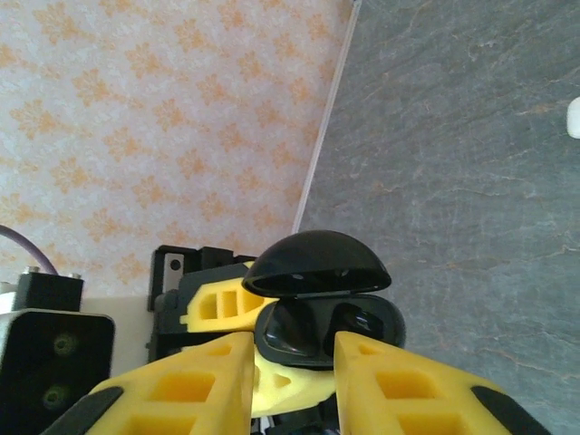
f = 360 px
Prompt: how about pixel column 444, row 27, is it farther than 90 cm from the camera
Response: no

Prompt: what's the real distance pixel column 257, row 269 to pixel column 210, row 91
Response: 62 cm

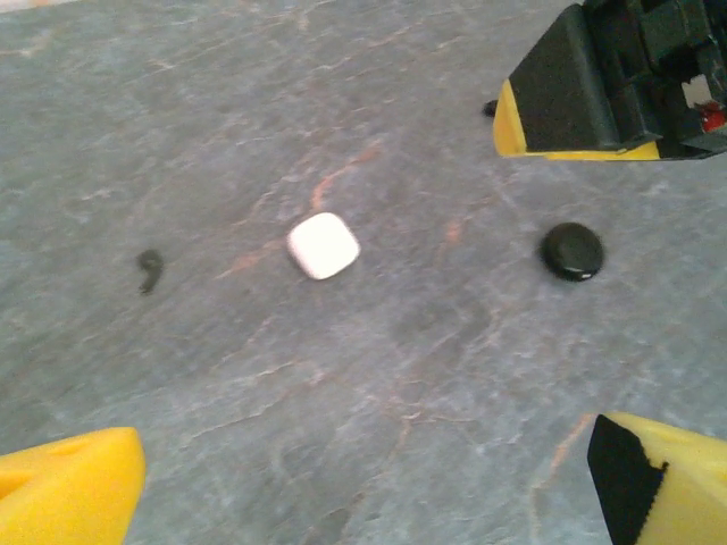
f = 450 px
Prompt: how about pixel column 253, row 191, is it farther than 70 cm from the camera
Response: no

Prompt: what's the real distance pixel column 253, row 191 to pixel column 715, row 256
Response: 40 cm

